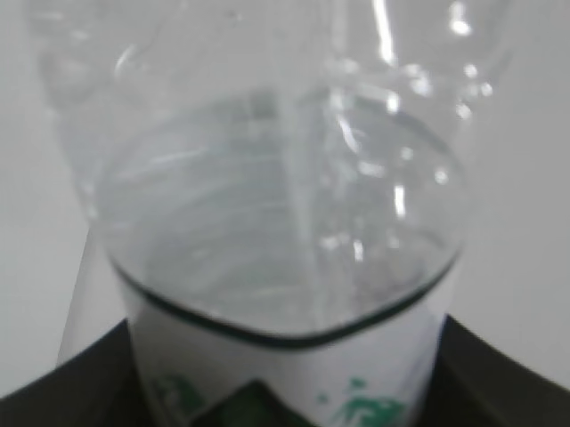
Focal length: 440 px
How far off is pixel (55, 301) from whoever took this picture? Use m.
about 0.485 meters
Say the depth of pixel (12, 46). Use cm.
about 44.1 centimeters
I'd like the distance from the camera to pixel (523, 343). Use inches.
about 12.8 inches
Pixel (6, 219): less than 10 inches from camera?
no
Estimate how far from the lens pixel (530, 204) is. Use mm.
about 335 millimeters
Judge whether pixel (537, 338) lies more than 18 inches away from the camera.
no
